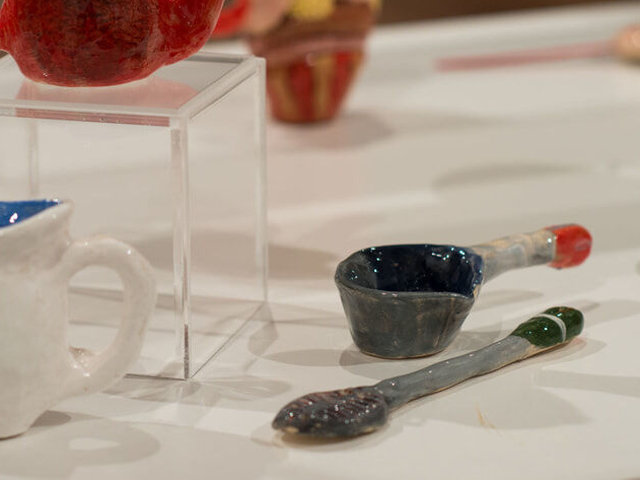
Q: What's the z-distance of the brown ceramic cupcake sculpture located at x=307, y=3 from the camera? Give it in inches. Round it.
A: Approximately 65 inches
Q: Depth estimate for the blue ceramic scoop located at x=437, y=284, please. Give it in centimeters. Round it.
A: Approximately 128 centimeters
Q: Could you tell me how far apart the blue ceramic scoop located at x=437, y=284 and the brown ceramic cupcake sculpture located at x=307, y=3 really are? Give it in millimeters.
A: Approximately 402 millimeters
